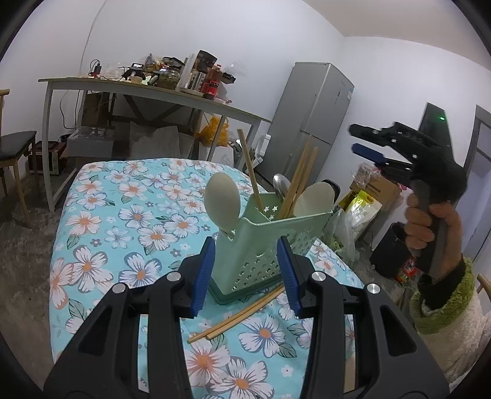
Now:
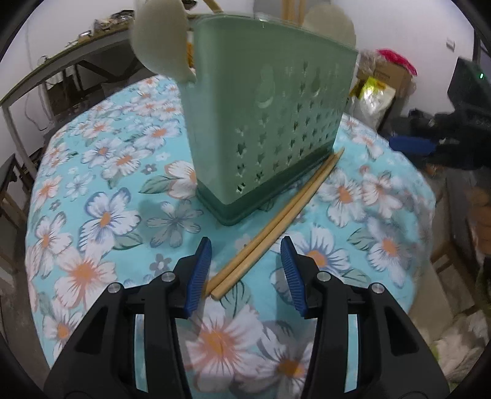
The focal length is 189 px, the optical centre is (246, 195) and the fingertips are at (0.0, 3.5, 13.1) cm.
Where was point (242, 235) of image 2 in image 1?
[228, 312]
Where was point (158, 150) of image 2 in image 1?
[181, 239]
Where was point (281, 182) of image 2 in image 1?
[256, 288]
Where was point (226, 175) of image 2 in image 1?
[230, 282]
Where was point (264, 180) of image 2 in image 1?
[247, 286]
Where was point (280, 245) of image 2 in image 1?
[246, 321]
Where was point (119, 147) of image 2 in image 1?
[152, 221]
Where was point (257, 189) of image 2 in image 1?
[242, 290]
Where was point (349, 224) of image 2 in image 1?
[290, 319]
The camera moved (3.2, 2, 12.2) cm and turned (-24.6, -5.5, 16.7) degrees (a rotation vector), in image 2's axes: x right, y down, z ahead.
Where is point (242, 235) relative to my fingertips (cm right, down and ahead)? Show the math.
Same point in image 1: (228, 312)
Lens distortion: large, but it has little effect on this depth
With the camera's turn undone = (228, 312) rotated by (24.6, 5.5, -16.7) degrees = (266, 218)
Parallax in x = 266 - 242 = 24 px
Pixels from centre = 266 - 246 = 20 px
Depth = (focal length · move right - pixels from centre · move ahead) / parallax = (189 · 3.2 - 20 · 12.2) / 24 = (604.8 - 244) / 24 = 360.8 / 24 = 15.0 cm
Right of the camera = (x - centre x) · depth / focal length = (242 - 246) · 15.0 / 189 = -0.3 cm
Down from the camera = (y - centre y) · depth / focal length = (235 - 195) · 15.0 / 189 = 3.2 cm
From the fingertips = (right, down, depth) - fingertips = (-0.3, 3.2, 15.0) - (0.0, 3.5, 13.1) = (-0.3, -0.3, 1.9) cm
Would closing now pinch that exact spot? no
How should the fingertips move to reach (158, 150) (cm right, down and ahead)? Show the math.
Same point in image 1: (181, 239)
Lens distortion: too large to triangulate
Depth by eye ≈ 20.5 cm
Right of the camera ≈ -10.6 cm
Down from the camera ≈ -5.3 cm
From the fingertips = (right, down, depth) - fingertips = (-10.6, -5.3, 20.5) - (0.0, 3.5, 13.1) = (-10.6, -8.8, 7.4) cm
Would closing now pinch that exact spot? no
